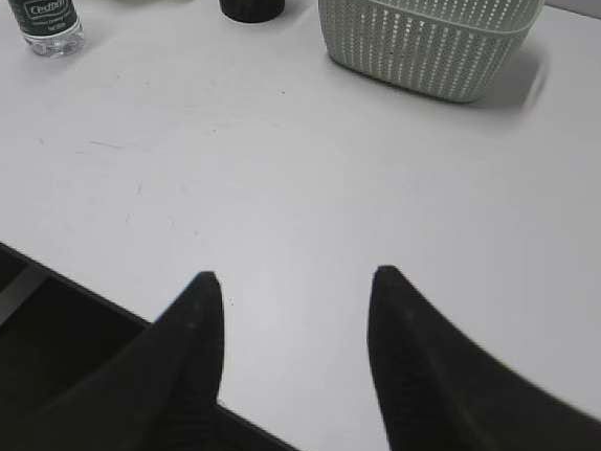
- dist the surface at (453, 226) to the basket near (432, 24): 7 inches
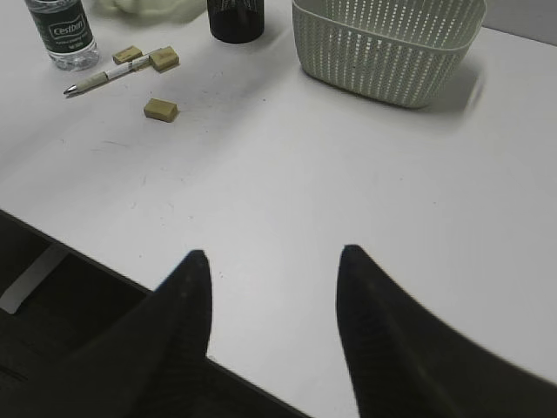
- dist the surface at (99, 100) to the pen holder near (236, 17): 8 inches
